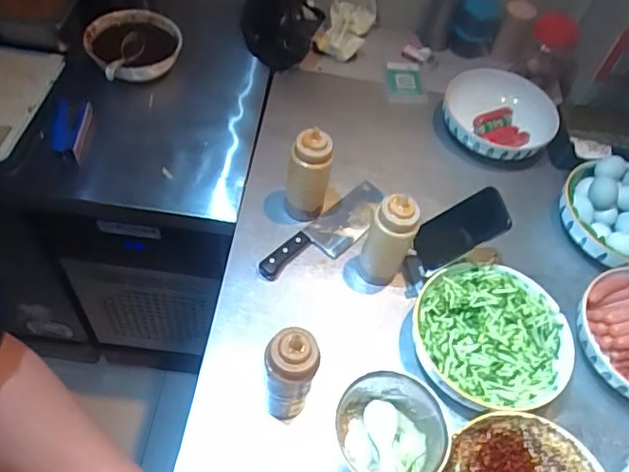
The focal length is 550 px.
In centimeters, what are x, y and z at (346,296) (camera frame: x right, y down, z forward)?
(5.0, 9.5, 86.2)

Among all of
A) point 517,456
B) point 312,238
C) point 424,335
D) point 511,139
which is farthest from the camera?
point 511,139

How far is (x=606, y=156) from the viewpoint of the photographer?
1.006 metres

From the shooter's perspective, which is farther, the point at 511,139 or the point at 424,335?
the point at 511,139

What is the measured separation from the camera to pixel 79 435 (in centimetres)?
44.5

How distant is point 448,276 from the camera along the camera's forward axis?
827mm

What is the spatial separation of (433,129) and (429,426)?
57.6cm

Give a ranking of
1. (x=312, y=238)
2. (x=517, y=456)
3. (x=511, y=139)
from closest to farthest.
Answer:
(x=517, y=456), (x=312, y=238), (x=511, y=139)

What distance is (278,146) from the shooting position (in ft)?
3.414

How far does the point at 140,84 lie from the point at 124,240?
0.296m

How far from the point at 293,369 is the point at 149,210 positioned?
41.6 centimetres

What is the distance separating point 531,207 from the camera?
102.7cm

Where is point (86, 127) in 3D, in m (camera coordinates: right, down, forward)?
(-0.402, -0.192, 0.971)

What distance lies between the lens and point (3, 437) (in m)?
0.417

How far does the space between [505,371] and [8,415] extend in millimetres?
626

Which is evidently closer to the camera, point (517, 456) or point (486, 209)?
point (517, 456)

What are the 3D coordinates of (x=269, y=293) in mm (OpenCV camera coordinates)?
(-69, 88, 840)

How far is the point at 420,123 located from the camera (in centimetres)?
106.3

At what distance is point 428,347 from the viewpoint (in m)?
0.776

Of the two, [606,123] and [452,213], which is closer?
[452,213]

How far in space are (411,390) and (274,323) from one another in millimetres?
228

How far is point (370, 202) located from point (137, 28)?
54.6cm

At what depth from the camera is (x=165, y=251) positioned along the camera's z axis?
1.012 metres
